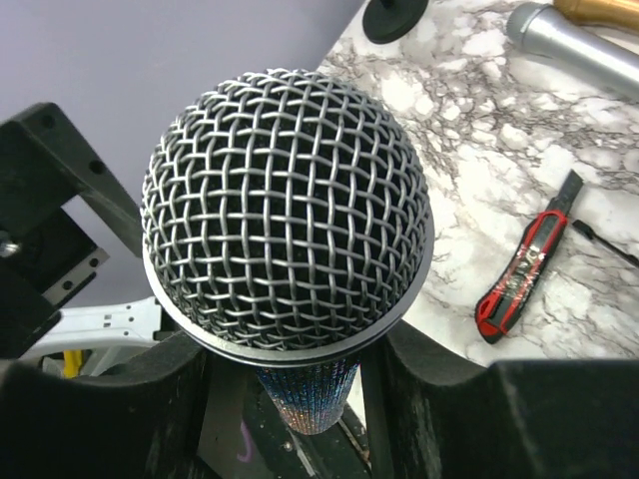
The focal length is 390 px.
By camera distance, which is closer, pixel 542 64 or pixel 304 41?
pixel 542 64

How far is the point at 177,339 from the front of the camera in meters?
0.094

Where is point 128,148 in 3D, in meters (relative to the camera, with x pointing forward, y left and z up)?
(0.644, 0.321, 0.155)

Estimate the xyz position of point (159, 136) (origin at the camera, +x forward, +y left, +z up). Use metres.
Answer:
(0.659, 0.275, 0.178)

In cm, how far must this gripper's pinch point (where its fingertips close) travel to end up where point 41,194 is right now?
17.2

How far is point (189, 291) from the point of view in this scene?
7.3 centimetres

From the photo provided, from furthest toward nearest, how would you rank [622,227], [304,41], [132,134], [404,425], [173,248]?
[304,41], [132,134], [622,227], [173,248], [404,425]

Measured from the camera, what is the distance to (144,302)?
51.1 cm

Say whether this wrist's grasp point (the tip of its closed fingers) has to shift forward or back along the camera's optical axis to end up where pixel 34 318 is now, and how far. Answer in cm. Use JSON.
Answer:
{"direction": "forward", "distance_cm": 7.1}

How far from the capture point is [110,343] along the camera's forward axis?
1.629ft

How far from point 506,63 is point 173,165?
0.516m

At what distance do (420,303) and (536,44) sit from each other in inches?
12.38

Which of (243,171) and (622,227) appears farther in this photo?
(622,227)

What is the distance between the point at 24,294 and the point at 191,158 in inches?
8.18

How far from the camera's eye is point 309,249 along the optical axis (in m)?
0.068

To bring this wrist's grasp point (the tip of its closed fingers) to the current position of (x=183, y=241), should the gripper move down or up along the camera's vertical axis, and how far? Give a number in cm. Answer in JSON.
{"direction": "up", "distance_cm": 2.0}

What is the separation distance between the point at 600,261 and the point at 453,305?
5.70 inches

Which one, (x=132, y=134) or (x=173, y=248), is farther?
(x=132, y=134)

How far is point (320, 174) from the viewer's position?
6.9 centimetres

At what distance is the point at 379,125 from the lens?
0.078 m

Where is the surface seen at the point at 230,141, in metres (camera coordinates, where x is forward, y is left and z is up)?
(0.070, 0.016, 0.018)

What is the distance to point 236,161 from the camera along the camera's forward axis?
0.225 feet

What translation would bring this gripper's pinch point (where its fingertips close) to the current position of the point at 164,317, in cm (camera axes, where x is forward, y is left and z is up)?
(35.4, 19.7, -7.9)

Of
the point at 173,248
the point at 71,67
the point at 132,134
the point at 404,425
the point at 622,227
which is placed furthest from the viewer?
the point at 132,134

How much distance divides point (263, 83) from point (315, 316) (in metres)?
0.046

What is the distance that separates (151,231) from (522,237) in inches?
15.65

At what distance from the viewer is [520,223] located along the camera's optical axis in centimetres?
41.5
